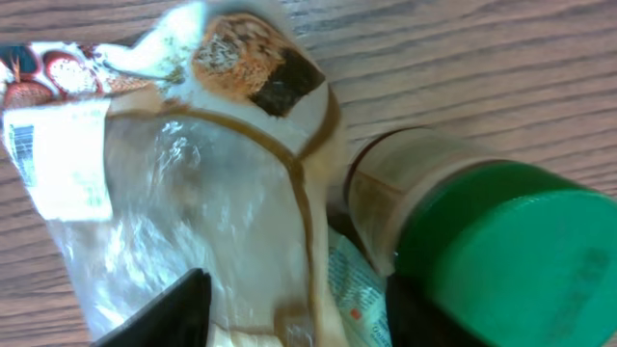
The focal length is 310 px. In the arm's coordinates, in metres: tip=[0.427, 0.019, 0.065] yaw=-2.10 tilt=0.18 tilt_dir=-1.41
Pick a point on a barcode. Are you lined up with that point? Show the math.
Barcode: pixel (17, 131)
Where the gripper would land: (287, 198)
Gap right in the picture ≈ -0.103 m
Gap up in the picture ≈ 0.040 m
Picture right, in the arm's axes = (cos(yaw), sin(yaw)) = (cos(-2.10), sin(-2.10)) = (-0.505, -0.863)
Picture up, in the arm's axes = (-sin(yaw), cos(yaw)) = (0.863, -0.505)
Move = gap right × picture right + gap up × picture up = -0.103 × (-0.505, -0.863) + 0.040 × (0.863, -0.505) = (0.087, 0.069) m
New position = tip + move = (0.427, 0.019) + (0.087, 0.069) = (0.514, 0.088) m
Length of the move = √(0.087² + 0.069²) = 0.111 m
Lined up (within 0.02 m)? 0.111 ≥ 0.02, so no
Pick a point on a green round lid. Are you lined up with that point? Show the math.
Green round lid: pixel (506, 250)
Where the gripper would land: (287, 198)
Gap right in the picture ≈ 0.053 m
Gap up in the picture ≈ 0.017 m (measured parallel to the ground, though from here the point appears below the landing spot)
Picture right, in the arm's axes = (cos(yaw), sin(yaw)) = (cos(-2.10), sin(-2.10)) = (-0.505, -0.863)
Picture up, in the arm's axes = (-sin(yaw), cos(yaw)) = (0.863, -0.505)
Move = gap right × picture right + gap up × picture up = 0.053 × (-0.505, -0.863) + 0.017 × (0.863, -0.505) = (-0.012, -0.054) m
New position = tip + move = (0.427, 0.019) + (-0.012, -0.054) = (0.415, -0.035) m
Length of the move = √((-0.012)² + (-0.054)²) = 0.055 m
Lined up (within 0.02 m)? 0.055 ≥ 0.02, so no
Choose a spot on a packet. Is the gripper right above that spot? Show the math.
Packet: pixel (224, 144)
Where the gripper would land: (287, 198)
Gap right in the picture ≈ -0.027 m
Gap up in the picture ≈ 0.035 m
Picture right, in the arm's axes = (cos(yaw), sin(yaw)) = (cos(-2.10), sin(-2.10)) = (-0.505, -0.863)
Picture up, in the arm's axes = (-sin(yaw), cos(yaw)) = (0.863, -0.505)
Move = gap right × picture right + gap up × picture up = -0.027 × (-0.505, -0.863) + 0.035 × (0.863, -0.505) = (0.044, 0.006) m
New position = tip + move = (0.427, 0.019) + (0.044, 0.006) = (0.471, 0.025) m
Length of the move = √(0.044² + 0.006²) = 0.044 m
Lined up (within 0.02 m)? 0.044 ≥ 0.02, so no
